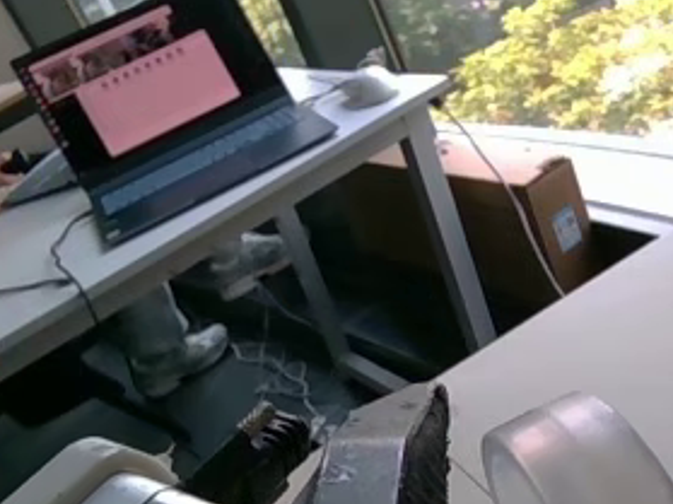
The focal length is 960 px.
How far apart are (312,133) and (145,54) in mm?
270

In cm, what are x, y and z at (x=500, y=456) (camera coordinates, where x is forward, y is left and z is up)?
(9.4, -1.6, -2.0)

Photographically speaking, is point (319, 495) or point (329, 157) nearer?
point (319, 495)

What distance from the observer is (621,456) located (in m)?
0.086

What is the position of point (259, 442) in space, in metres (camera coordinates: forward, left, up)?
(0.163, 0.013, -0.032)

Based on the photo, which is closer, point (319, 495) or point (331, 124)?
point (319, 495)

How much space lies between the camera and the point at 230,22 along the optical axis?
1.369 meters

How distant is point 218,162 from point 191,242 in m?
0.154

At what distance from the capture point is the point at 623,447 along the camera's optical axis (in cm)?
8.7

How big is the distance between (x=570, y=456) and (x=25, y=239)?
4.493ft

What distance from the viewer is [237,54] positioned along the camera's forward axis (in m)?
1.378

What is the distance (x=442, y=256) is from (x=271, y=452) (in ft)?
3.911

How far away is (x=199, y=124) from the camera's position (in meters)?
1.395

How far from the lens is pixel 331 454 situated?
0.086 m

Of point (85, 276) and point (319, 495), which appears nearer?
point (319, 495)

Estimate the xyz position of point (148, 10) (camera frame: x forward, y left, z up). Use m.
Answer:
(1.358, 0.240, 0.309)

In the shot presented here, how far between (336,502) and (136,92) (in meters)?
1.352

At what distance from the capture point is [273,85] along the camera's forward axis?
139.3cm

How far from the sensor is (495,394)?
1.982 ft

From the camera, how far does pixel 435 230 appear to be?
1.327 metres
